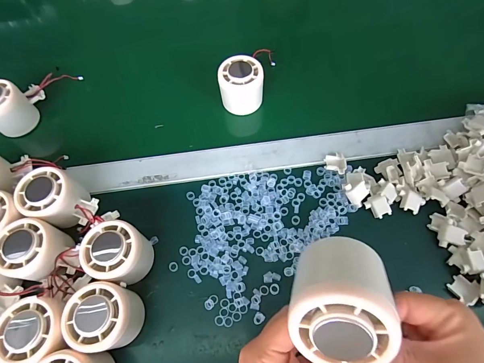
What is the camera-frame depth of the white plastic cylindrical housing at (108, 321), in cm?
28.5
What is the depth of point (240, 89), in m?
0.38
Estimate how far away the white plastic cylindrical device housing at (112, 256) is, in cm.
31.0
